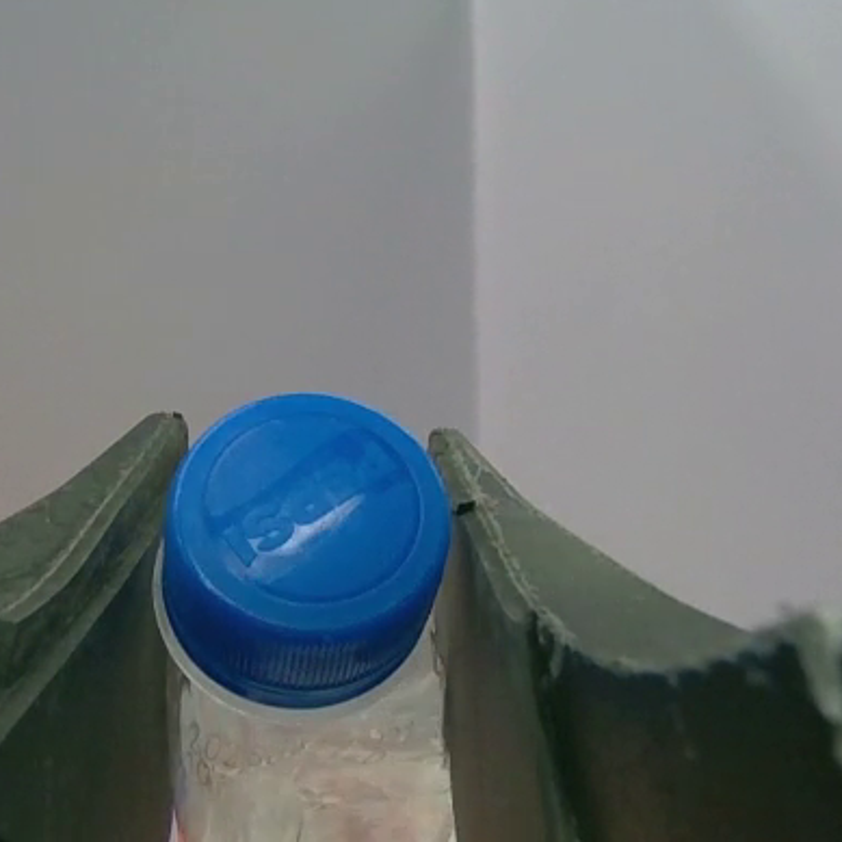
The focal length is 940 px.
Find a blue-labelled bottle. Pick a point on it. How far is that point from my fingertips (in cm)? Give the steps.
Where the fingertips would meet: at (311, 441), depth ≈ 14.9 cm
Blue-labelled bottle: at (306, 522), depth ≈ 9.5 cm
Forward = object depth - fingertip depth = 9.5 - 14.9 = -5.4 cm
Right of the fingertips ≈ 0.1 cm
Down from the fingertips ≈ 0.2 cm
Total distance = sqrt(forward^2 + right^2 + down^2) = sqrt((-5.4)^2 + 0.1^2 + 0.2^2) = 5.4 cm
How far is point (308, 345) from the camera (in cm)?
95.2
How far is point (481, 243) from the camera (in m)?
1.100
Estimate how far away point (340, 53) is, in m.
0.941
